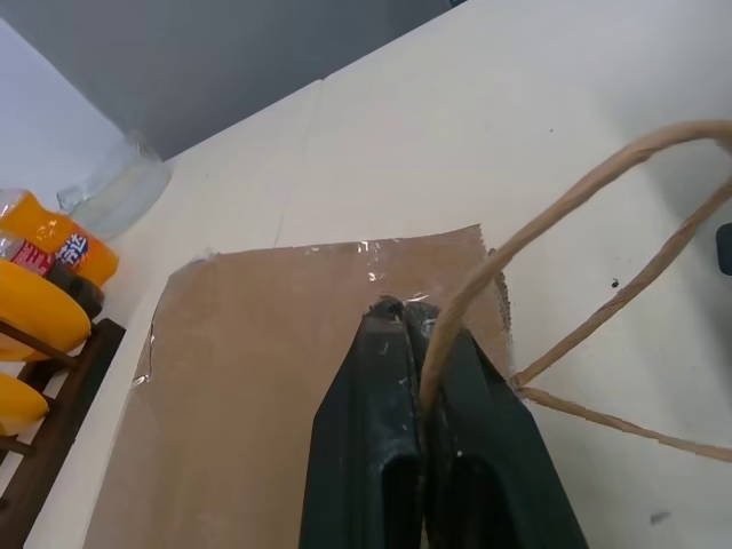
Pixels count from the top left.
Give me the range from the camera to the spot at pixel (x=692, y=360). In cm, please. 16.5 cm
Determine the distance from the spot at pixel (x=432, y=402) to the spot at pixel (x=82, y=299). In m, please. 0.459 m
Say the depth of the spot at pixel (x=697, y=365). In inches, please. 6.4 in
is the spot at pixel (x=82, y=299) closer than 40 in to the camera yes
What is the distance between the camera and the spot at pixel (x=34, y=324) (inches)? 14.0 in
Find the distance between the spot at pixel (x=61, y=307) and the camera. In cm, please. 36.8 cm
